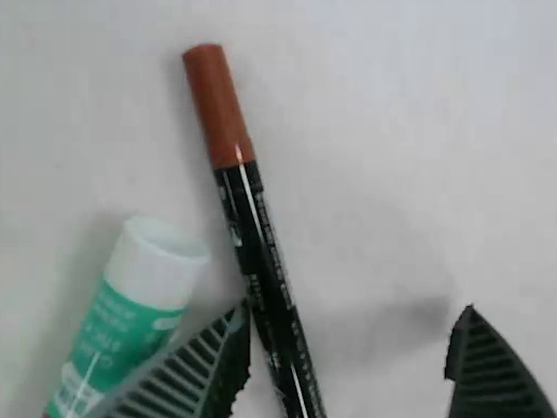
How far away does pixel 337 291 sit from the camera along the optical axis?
0.435 ft

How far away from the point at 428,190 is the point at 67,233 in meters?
0.096

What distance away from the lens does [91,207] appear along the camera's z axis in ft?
0.416

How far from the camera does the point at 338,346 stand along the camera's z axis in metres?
0.135

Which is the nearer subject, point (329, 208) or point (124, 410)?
point (124, 410)

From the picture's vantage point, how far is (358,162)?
0.418 ft

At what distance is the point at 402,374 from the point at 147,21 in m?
0.115

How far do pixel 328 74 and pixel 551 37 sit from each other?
0.055 m

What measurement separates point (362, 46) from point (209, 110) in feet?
0.134

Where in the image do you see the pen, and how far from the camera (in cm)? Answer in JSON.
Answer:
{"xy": [258, 282], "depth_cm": 12.4}

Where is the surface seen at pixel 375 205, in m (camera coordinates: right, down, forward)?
(0.026, -0.001, 0.130)

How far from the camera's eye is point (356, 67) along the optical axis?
12.3cm

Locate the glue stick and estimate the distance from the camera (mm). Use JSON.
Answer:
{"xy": [122, 326], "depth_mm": 118}

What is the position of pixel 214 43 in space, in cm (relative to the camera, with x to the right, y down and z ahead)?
(-1.5, -4.0, 12.0)

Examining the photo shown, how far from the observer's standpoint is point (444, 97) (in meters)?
0.125

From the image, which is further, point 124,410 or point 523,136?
point 523,136

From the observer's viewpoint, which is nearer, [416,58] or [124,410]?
[124,410]

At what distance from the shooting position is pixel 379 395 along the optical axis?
0.140m

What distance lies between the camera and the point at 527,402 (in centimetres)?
8.8
